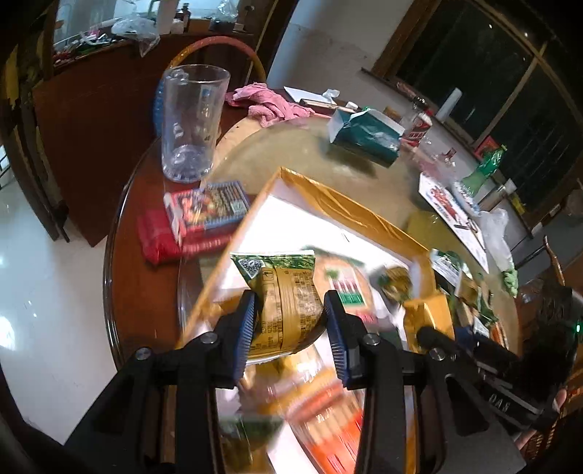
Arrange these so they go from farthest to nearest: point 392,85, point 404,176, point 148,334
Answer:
point 392,85, point 404,176, point 148,334

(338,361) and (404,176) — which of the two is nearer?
(338,361)

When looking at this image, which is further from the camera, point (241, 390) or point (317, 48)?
point (317, 48)

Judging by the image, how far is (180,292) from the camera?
0.654 feet

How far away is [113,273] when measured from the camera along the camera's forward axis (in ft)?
0.596

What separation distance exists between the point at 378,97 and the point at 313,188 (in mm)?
1503

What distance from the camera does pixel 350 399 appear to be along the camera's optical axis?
0.148 metres

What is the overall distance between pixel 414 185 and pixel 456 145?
1.172m

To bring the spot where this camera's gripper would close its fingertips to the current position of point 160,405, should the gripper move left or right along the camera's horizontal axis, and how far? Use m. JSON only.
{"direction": "left", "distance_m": 0.044}

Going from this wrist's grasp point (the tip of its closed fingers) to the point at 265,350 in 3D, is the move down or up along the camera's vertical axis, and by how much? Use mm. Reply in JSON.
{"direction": "down", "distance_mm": 21}

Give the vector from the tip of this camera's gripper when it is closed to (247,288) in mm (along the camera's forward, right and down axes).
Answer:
(51, -34, 5)

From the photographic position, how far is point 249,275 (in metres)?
0.119

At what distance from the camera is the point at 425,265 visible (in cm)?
25.5

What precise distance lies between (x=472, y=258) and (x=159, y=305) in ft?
2.052

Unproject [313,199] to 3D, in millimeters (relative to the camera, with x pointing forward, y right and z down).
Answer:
(252, 28, -47)

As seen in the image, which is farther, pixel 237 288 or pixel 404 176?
pixel 404 176

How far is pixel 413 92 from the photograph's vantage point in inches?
44.73

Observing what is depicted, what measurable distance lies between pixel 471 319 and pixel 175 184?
0.501 m

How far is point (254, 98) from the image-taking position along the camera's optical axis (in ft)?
1.357

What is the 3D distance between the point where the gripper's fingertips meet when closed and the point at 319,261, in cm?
8.7

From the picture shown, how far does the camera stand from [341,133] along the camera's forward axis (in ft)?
1.223

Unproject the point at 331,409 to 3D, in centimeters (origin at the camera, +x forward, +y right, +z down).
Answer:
(13.9, 3.3, 13.3)

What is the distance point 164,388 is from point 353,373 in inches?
2.77

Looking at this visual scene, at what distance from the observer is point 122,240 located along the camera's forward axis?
203 millimetres

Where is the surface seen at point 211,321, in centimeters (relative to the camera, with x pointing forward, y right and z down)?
(15.0, -5.7, 5.8)

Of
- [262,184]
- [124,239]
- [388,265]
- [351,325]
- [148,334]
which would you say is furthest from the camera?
[262,184]

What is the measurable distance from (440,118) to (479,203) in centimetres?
82.1
